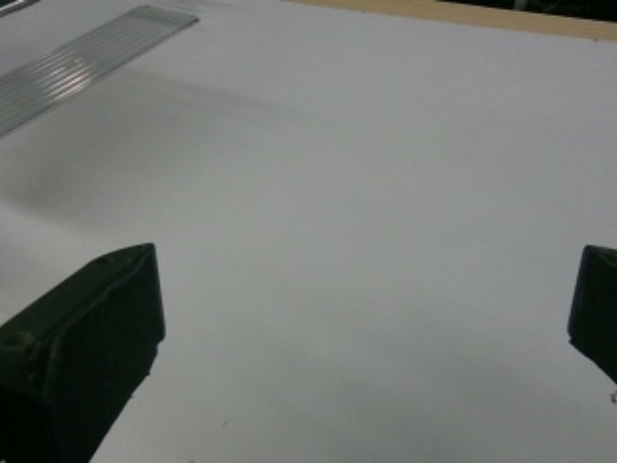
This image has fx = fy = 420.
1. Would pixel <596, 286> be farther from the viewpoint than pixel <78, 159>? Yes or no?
No
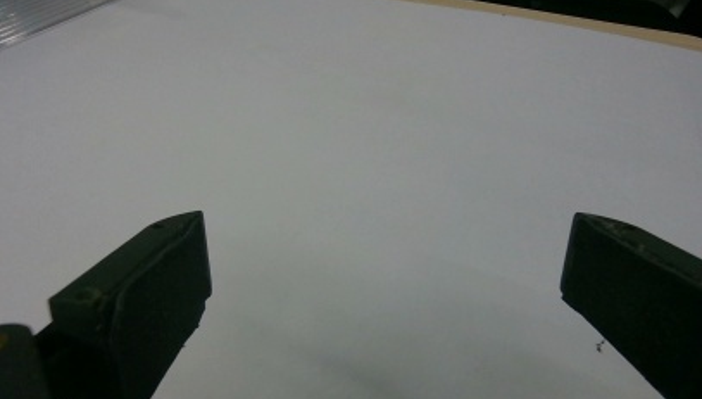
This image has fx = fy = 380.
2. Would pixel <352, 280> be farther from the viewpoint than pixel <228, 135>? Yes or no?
No
